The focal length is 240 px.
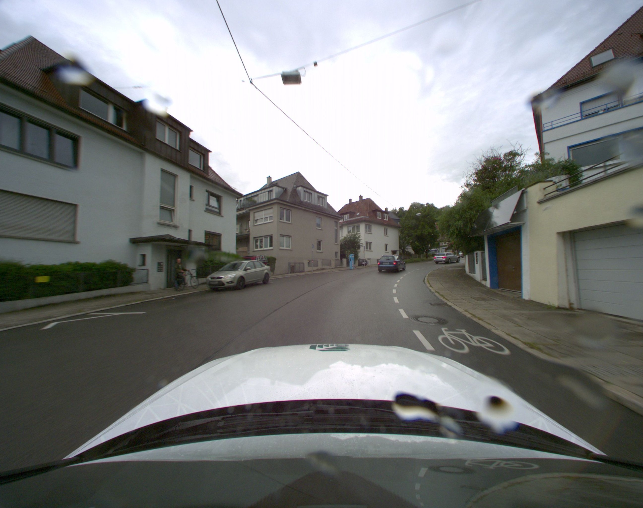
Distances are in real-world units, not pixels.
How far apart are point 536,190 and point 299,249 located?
23.5 meters

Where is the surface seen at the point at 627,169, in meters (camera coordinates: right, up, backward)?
(5.93, 1.62, -4.73)

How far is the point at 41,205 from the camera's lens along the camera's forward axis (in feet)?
30.8

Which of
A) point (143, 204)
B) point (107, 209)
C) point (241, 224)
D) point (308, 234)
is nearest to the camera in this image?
point (107, 209)

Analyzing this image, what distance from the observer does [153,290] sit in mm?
12333

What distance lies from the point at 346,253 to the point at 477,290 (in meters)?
26.4

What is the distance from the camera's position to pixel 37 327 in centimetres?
598

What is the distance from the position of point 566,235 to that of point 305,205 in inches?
998

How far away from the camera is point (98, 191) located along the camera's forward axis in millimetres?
11090

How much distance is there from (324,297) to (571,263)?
7.11 m

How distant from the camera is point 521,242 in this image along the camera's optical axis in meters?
7.88

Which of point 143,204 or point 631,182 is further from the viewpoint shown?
point 143,204

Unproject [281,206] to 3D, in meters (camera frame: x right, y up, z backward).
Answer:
(-4.98, 5.11, -26.74)

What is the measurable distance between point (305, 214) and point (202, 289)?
747 inches

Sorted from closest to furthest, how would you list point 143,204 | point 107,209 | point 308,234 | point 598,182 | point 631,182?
1. point 631,182
2. point 598,182
3. point 107,209
4. point 143,204
5. point 308,234

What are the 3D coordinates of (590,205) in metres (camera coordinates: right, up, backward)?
(6.07, 1.08, -5.52)

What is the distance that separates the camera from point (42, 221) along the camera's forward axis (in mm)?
9403

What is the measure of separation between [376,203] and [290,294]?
41.3 m

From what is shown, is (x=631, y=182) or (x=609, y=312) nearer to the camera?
(x=631, y=182)

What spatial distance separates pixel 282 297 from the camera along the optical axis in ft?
29.0

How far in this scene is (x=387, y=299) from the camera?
8101mm

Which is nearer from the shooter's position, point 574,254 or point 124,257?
point 574,254

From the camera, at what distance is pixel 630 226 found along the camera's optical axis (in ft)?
16.5
